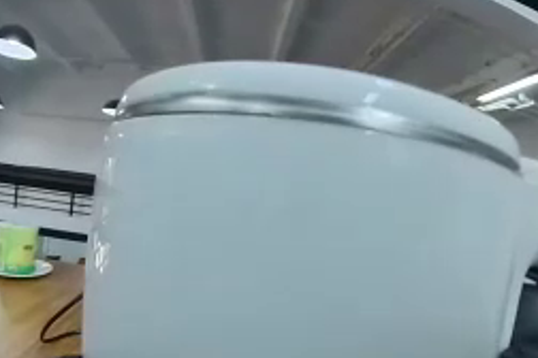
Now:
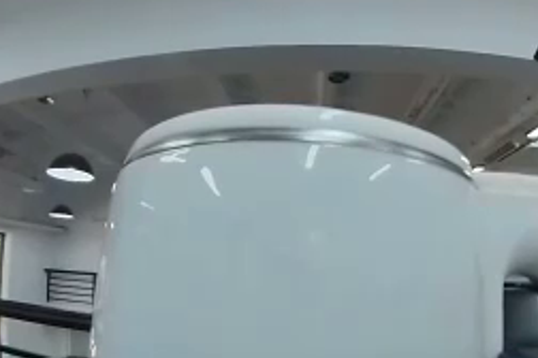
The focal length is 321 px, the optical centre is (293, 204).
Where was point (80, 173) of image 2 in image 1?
[18, 44]
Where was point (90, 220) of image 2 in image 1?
[19, 113]
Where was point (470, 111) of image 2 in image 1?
[429, 63]
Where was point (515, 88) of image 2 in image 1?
[477, 51]
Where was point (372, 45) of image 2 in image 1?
out of view
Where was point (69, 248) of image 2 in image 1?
out of view
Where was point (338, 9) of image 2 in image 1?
out of view
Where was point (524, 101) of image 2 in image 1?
[482, 66]
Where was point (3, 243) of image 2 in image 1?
out of view
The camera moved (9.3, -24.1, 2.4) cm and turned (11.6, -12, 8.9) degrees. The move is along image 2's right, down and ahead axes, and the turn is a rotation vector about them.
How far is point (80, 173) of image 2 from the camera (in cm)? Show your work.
Same point in image 1: (18, 44)
Lens distortion: too large to triangulate
Depth by eye ≈ 316.0 cm
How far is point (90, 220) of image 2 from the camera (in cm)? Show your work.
Same point in image 1: (19, 113)
Lens distortion: too large to triangulate
Depth by eye ≈ 711.3 cm
